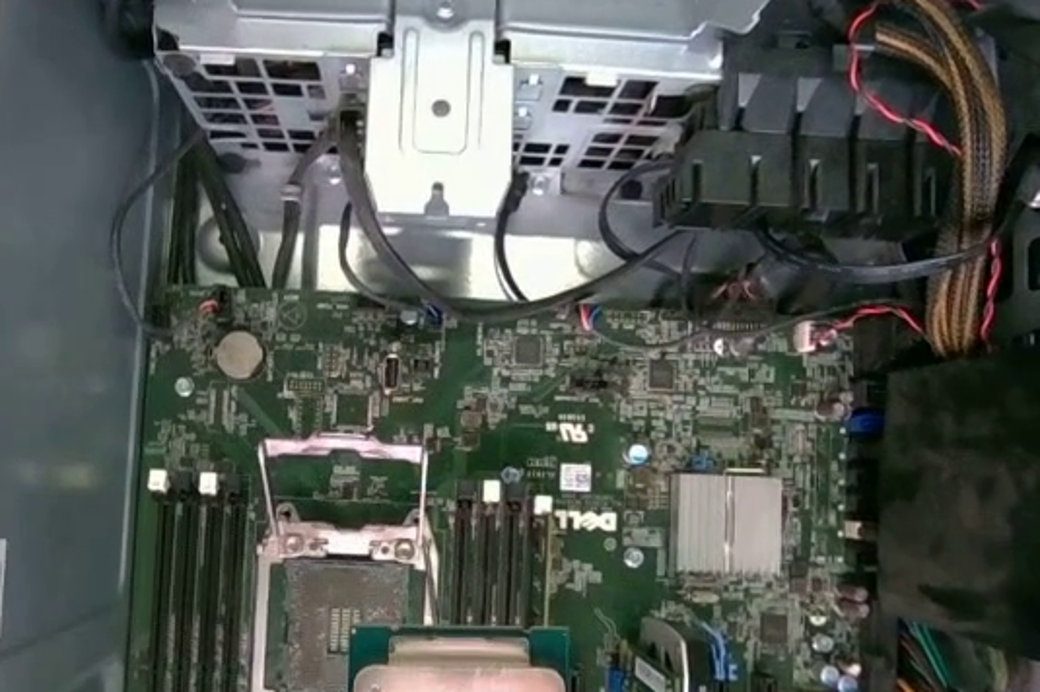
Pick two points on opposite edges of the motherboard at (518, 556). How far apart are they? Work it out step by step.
Actual size ≈ 30.1 cm
Edge pixels: (137, 549), (845, 563)
Size in the image = √((845 - 137)² + (563 - 549)²) = 708 px
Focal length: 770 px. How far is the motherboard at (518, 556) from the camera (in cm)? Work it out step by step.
Depth = focal length × actual size / size in the image = 770 × 30.1 / 708 = 32.7 cm
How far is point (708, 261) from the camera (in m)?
0.333
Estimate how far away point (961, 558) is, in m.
0.260
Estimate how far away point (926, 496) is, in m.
0.278
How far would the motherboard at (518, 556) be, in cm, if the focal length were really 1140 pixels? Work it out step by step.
Depth = focal length × actual size / size in the image = 1140 × 30.1 / 708 = 48.5 cm
